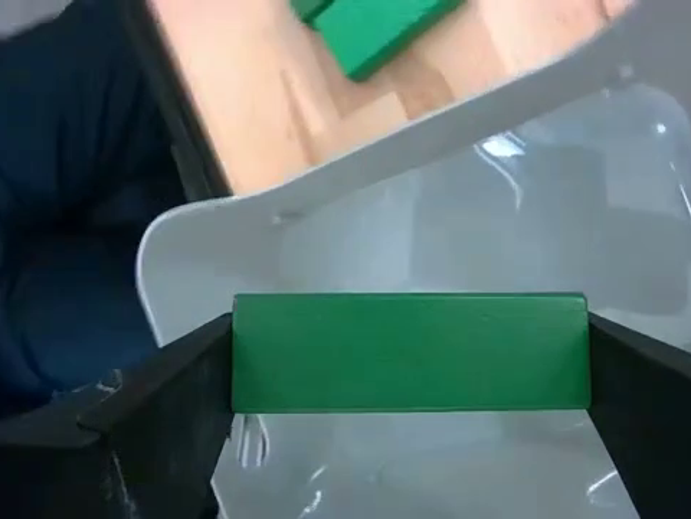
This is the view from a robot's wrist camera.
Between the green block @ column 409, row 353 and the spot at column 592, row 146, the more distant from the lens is the spot at column 592, row 146.
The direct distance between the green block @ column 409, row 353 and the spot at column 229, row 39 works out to 0.195 m.
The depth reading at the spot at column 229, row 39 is 0.231 m.
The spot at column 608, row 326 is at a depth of 0.093 m.
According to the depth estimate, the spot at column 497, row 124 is 0.177 m from the camera.
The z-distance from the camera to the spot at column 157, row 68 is 0.250 m.
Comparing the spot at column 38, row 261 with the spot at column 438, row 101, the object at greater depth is the spot at column 38, row 261.
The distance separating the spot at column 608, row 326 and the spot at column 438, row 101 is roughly 0.131 m.
